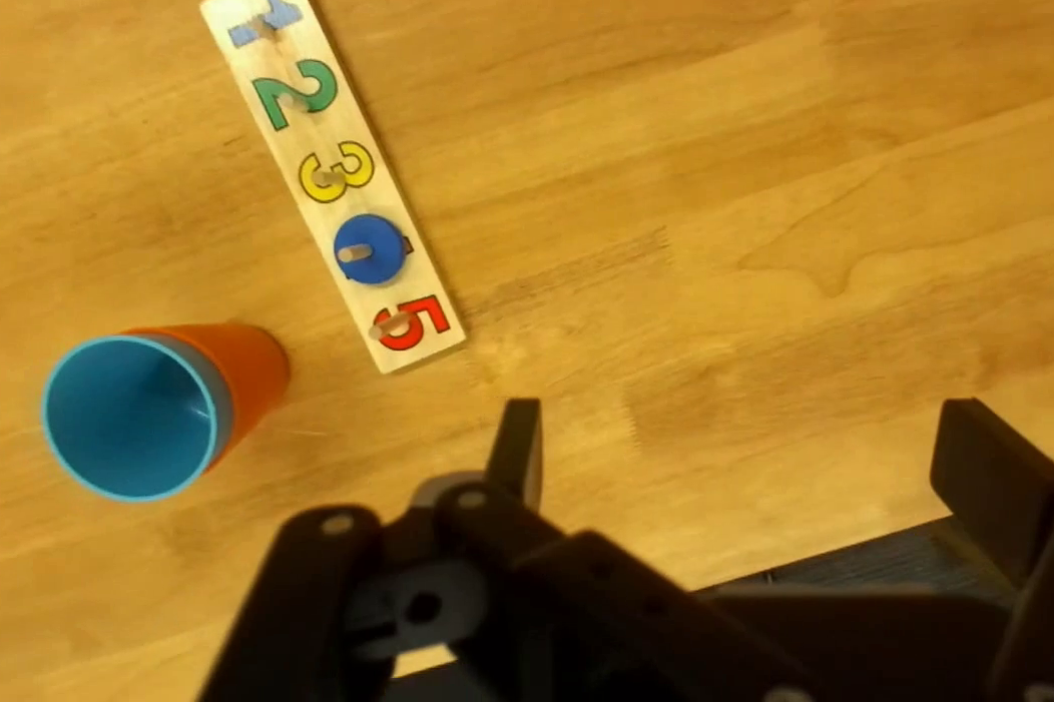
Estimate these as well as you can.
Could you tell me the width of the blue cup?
approximately 0.084 meters
